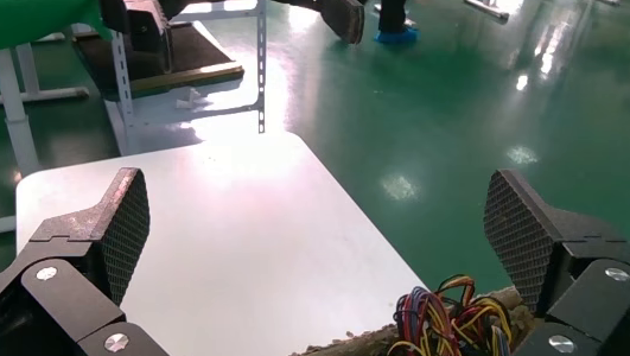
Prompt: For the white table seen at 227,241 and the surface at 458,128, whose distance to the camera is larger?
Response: the surface at 458,128

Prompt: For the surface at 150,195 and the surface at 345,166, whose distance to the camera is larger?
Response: the surface at 345,166

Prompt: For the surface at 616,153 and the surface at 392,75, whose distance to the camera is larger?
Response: the surface at 392,75

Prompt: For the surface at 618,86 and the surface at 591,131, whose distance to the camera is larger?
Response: the surface at 618,86

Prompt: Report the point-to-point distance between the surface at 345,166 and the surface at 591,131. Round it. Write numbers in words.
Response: one hundred thirty-one centimetres

